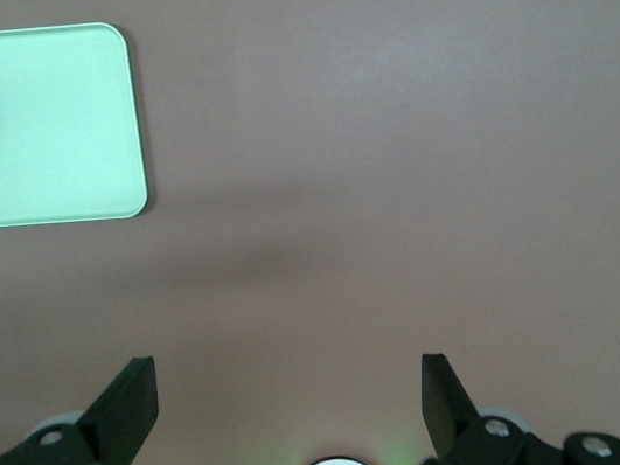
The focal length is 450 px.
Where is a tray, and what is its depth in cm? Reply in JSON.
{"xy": [42, 137], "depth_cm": 62.5}
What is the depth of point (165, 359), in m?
0.687
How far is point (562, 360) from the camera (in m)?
0.677
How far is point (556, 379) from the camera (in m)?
0.682
